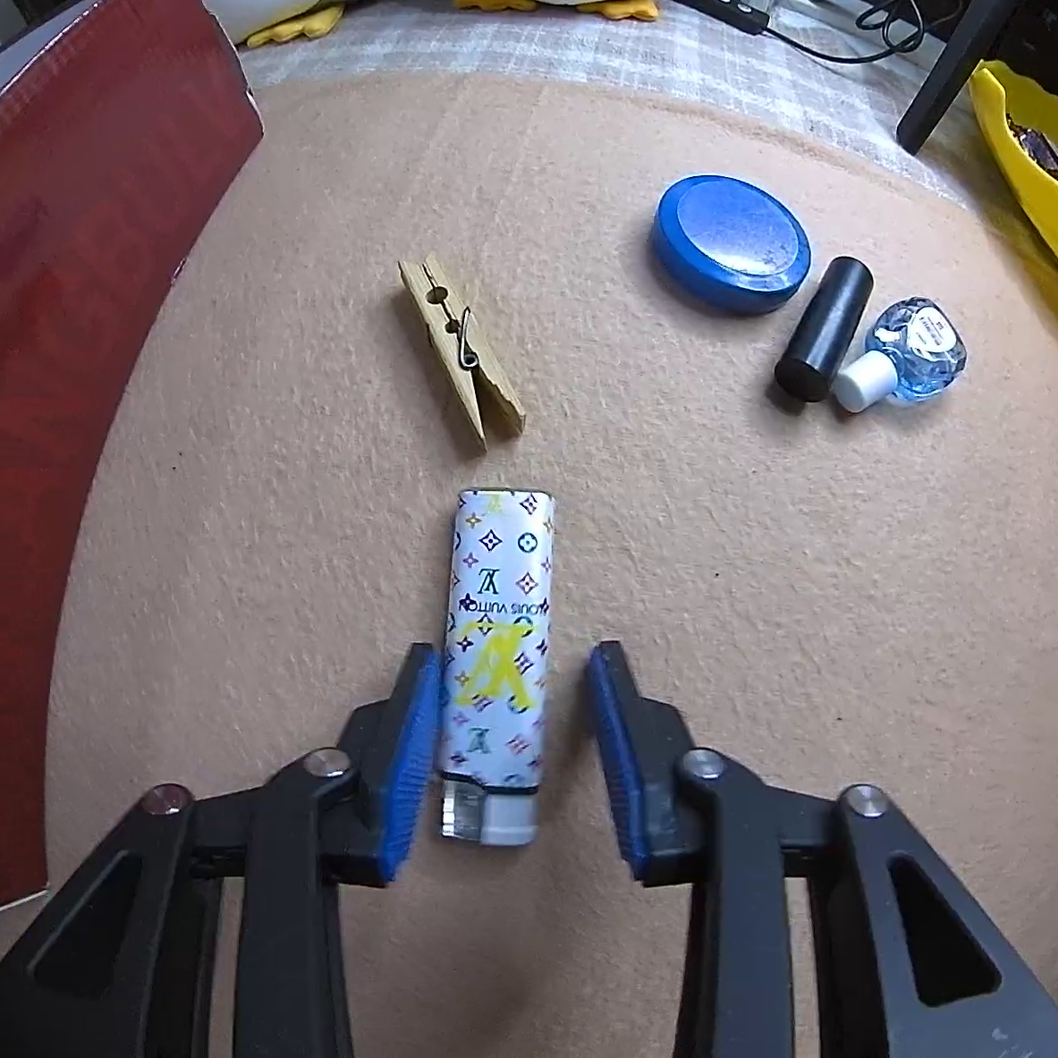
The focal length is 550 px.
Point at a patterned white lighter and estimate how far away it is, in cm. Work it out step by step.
Location: (503, 576)
Edges: (445, 664), (547, 669)
Size in the image = √((547 - 445)² + (669 - 664)²) = 102 px
Actual size ≈ 2.3 cm
Distance = focal length · actual size / size in the image = 550 · 2.3 / 102 = 12.4 cm
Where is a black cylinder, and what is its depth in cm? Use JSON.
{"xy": [825, 330], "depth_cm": 13.0}
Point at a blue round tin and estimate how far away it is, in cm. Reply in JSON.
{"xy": [735, 245], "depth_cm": 13.7}
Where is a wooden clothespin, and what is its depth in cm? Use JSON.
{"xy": [462, 352], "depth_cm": 13.2}
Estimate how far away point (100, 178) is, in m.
0.104
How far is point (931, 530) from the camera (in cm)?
13.0
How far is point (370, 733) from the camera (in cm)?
8.7
